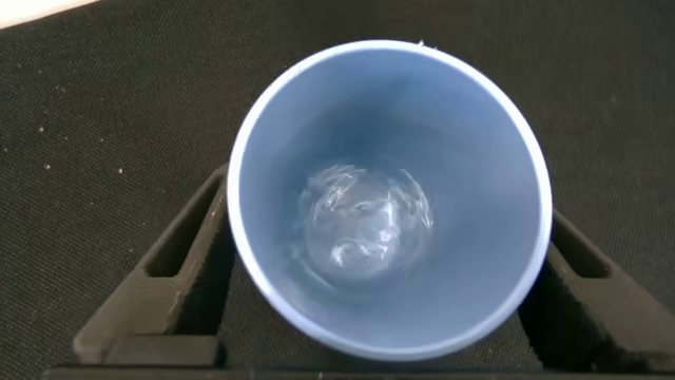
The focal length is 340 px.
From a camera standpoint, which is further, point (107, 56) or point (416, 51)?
point (107, 56)

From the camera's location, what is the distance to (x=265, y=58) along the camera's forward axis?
0.642 feet

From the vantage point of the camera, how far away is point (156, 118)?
18.4 cm

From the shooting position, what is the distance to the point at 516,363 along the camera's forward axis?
15.7 cm

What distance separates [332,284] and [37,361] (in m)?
0.139

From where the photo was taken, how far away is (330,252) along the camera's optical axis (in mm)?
135

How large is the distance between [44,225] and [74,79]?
0.270ft

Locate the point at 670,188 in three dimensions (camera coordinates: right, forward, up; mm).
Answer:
(184, 183, 0)

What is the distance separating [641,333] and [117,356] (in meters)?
0.101

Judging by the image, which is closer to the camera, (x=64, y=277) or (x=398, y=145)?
(x=398, y=145)

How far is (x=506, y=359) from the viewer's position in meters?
0.157

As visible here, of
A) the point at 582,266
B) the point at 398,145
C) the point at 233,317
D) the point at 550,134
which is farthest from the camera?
the point at 550,134

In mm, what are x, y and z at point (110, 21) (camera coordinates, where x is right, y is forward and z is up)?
(-131, 200, 99)

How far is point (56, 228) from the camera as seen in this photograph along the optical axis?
0.167 m

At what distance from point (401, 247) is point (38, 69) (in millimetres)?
220

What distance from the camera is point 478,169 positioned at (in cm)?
9.7

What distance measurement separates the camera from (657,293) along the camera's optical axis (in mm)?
167
